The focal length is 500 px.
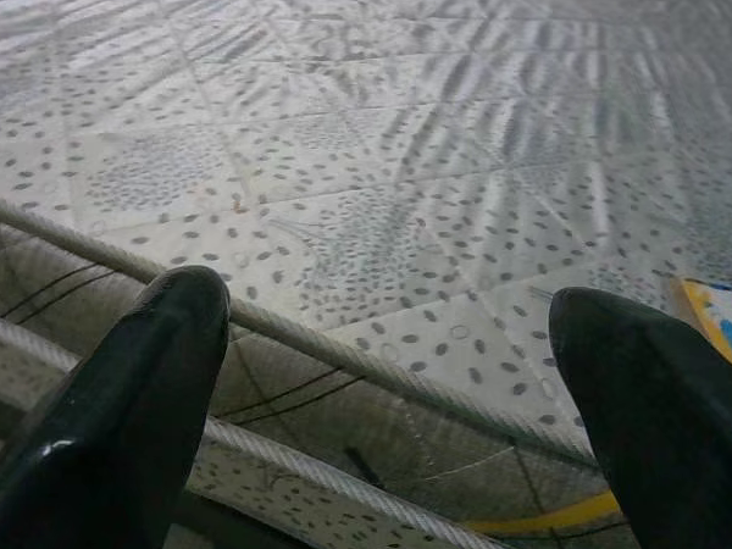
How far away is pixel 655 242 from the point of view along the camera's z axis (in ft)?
1.110

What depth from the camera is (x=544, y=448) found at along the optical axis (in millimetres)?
226

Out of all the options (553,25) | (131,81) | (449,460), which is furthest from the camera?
(553,25)

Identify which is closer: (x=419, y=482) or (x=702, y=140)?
(x=419, y=482)

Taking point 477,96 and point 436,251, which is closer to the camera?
point 436,251

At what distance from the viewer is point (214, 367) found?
9.1cm

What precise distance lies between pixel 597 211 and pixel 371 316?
19.8 centimetres

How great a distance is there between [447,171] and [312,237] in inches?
4.86

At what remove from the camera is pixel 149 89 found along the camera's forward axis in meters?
0.380

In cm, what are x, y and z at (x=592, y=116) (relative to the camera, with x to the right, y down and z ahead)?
(21.0, -14.7, 45.9)

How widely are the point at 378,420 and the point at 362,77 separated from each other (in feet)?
1.056

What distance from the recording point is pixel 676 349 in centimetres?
6.8

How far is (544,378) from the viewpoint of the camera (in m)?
0.247

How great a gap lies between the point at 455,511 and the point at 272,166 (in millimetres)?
234

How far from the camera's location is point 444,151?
376 millimetres

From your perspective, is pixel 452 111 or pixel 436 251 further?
pixel 452 111

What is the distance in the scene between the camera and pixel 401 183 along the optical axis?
0.341 meters

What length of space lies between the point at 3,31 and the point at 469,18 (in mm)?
479

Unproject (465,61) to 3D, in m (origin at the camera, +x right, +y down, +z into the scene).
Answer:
(0.101, -0.216, 0.502)

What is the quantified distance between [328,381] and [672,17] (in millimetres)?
826

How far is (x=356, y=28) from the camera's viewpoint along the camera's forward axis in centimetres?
52.3

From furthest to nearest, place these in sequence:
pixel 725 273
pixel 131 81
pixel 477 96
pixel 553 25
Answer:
pixel 553 25 > pixel 477 96 > pixel 131 81 > pixel 725 273

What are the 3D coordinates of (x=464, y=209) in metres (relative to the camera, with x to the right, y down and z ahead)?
(0.066, -0.044, 0.331)
